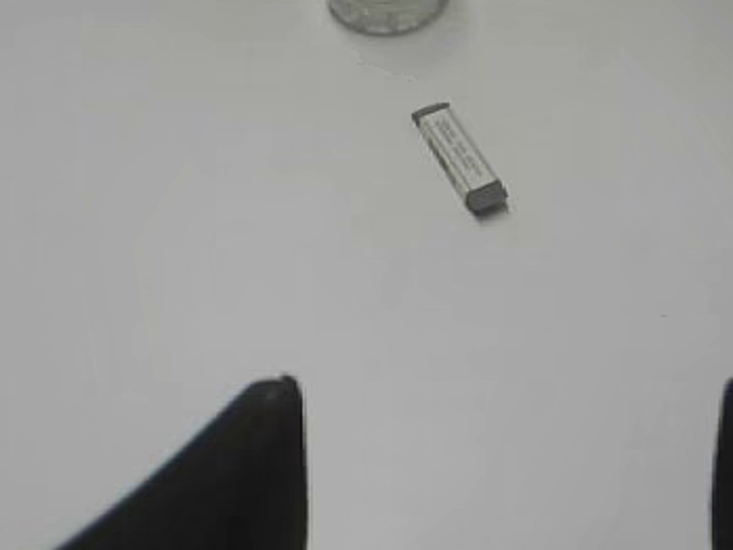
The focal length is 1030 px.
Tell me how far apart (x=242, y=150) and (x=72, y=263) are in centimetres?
8.1

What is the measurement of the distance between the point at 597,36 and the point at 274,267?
189 millimetres

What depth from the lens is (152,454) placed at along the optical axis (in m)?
0.373

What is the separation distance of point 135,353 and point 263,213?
0.244 feet

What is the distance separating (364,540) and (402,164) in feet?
0.519

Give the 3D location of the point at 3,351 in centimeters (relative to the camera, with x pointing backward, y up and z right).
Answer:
(-40.1, -2.7, -13.1)

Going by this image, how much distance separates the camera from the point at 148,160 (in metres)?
0.446

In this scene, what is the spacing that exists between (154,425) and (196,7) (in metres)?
0.215

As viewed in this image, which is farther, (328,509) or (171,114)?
(171,114)

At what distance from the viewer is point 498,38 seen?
0.472 metres

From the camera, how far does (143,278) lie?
41.3 cm

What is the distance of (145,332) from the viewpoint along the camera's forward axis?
15.74 inches

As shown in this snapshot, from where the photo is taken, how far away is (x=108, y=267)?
418 mm

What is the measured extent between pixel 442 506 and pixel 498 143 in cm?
16.0

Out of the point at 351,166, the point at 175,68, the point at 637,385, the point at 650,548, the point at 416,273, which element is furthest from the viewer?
the point at 175,68

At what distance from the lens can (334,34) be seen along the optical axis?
48.1cm

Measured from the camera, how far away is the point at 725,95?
44.4 cm

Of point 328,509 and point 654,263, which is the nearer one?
point 328,509

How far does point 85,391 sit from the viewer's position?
389 millimetres

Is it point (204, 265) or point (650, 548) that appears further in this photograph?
point (204, 265)

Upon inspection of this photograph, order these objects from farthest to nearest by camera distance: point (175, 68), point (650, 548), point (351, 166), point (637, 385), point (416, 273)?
point (175, 68) > point (351, 166) > point (416, 273) > point (637, 385) > point (650, 548)

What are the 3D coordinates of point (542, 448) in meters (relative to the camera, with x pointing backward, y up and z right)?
(-0.362, -0.060, 0.061)

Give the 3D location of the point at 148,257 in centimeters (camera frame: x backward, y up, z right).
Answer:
(-41.9, 0.8, -8.5)
